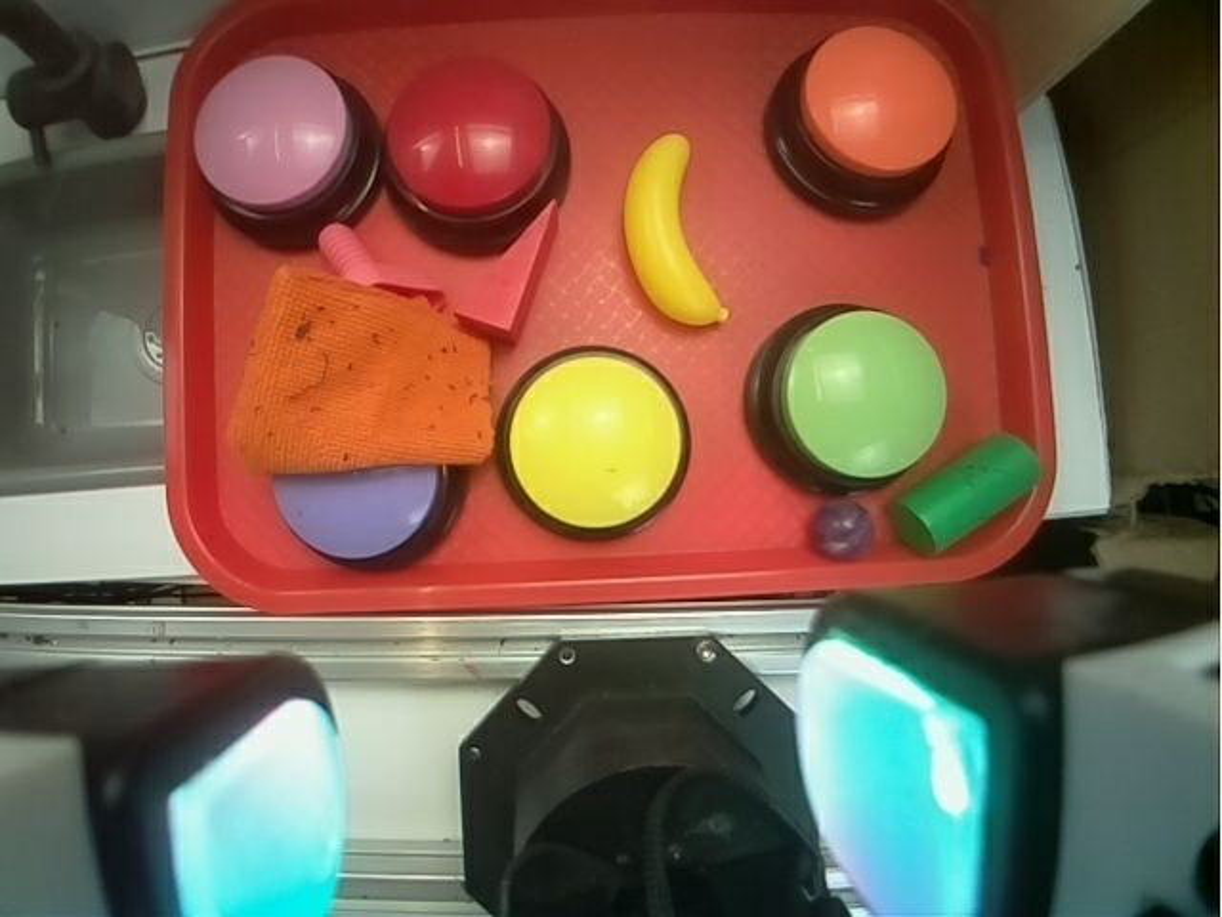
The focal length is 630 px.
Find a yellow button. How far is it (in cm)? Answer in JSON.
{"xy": [594, 438], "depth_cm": 26.1}
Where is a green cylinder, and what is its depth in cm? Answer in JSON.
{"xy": [967, 493], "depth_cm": 27.2}
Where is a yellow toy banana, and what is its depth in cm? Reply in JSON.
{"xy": [669, 228], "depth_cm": 27.4}
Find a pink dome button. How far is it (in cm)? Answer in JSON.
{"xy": [279, 134], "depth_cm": 26.8}
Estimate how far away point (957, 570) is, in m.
0.283
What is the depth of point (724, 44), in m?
0.300
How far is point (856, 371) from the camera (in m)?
0.265
